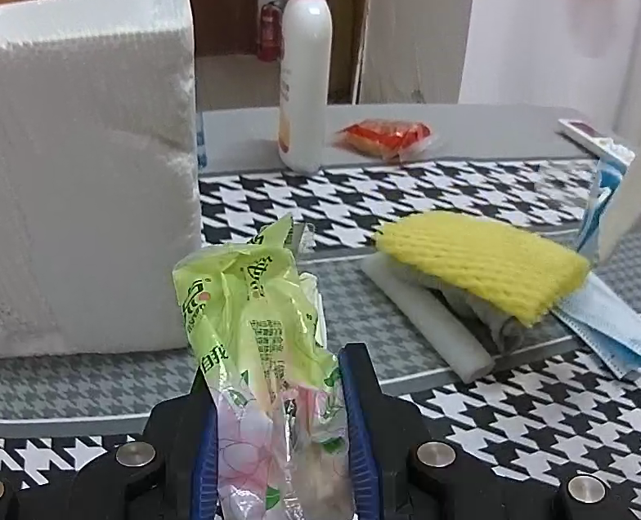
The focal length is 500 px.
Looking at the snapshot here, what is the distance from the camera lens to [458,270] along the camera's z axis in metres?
0.256

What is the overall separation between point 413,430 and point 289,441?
1.13 inches

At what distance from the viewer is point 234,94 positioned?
9.411 feet

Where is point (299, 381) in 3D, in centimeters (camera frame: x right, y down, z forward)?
(-0.5, 2.8, 11.3)

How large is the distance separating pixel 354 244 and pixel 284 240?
0.208 meters

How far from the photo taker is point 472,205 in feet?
1.323

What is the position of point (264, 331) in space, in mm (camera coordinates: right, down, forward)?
(-13, 17, 118)

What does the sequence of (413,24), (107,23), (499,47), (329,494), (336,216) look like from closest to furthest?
1. (329,494)
2. (107,23)
3. (336,216)
4. (499,47)
5. (413,24)

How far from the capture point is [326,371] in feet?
0.381

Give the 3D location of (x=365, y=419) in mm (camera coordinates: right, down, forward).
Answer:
(9, 31, 94)

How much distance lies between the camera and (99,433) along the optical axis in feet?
0.672

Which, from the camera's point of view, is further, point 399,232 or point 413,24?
point 413,24

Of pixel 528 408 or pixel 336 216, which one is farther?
pixel 336 216

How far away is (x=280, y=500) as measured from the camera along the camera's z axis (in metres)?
0.099

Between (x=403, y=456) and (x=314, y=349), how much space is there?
42 millimetres

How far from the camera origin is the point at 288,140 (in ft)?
1.344

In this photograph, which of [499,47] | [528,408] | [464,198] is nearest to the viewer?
[528,408]

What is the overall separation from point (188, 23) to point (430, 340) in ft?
0.649

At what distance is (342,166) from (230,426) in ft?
1.188

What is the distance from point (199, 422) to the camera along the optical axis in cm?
9.2

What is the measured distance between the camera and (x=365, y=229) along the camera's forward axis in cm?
36.0

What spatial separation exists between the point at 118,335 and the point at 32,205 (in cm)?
8.2

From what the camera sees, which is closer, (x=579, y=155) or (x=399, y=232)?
(x=399, y=232)
